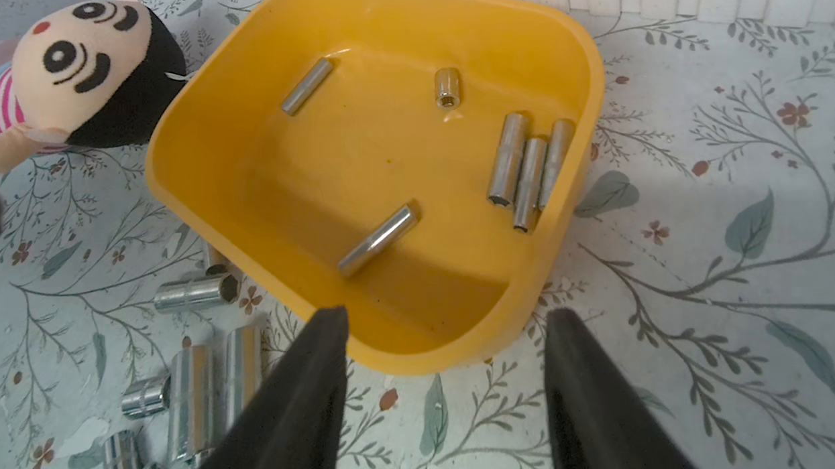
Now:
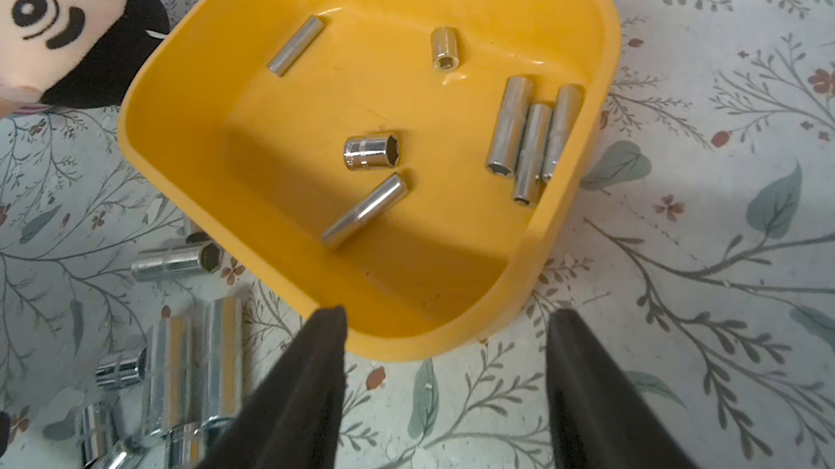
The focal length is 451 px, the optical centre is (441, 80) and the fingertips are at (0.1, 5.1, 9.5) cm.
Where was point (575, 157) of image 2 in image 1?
[567, 186]
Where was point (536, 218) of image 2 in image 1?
[534, 243]
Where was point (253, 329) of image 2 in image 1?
[271, 357]
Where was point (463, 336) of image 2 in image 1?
[468, 353]
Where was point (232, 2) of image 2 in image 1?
[248, 47]
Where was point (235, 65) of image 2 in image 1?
[251, 105]
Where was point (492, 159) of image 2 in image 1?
[493, 191]
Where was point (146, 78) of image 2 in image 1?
[170, 119]
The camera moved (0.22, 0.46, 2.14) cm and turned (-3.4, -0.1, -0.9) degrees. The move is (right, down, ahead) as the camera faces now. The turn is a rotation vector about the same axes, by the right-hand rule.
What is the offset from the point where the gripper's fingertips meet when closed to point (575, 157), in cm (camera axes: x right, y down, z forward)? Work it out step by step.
Same point in image 1: (567, 186)
Lens distortion: small, but non-square pixels can throw off triangulation
Depth ≈ 14.7 cm
Right of the camera = (x - centre x) · depth / focal length = (575 - 441) · 14.7 / 451 = 4.4 cm
Down from the camera = (y - centre y) · depth / focal length = (157 - 80) · 14.7 / 451 = 2.5 cm
Offset = (right, down, depth) - fingertips = (4.4, 2.5, 14.7) - (0.1, 5.1, 9.5) = (4.3, -2.6, 5.2) cm
If I closed now, would that point be between the fingertips? no
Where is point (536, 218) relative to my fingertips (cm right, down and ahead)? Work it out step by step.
Same point in image 1: (534, 243)
Lens distortion: small
With the camera's turn undone = (534, 243) rotated by (3.4, 0.1, 0.9) degrees = (531, 215)
Shift in x = 531 - 536 = -5 px, too small to triangulate
Depth ≈ 14.1 cm
Right of the camera ≈ 3.0 cm
Down from the camera ≈ 4.0 cm
Offset = (right, down, depth) - fingertips = (3.0, 4.0, 14.1) - (0.1, 5.1, 9.5) = (2.9, -1.1, 4.6) cm
If I closed now, would that point be between the fingertips? no
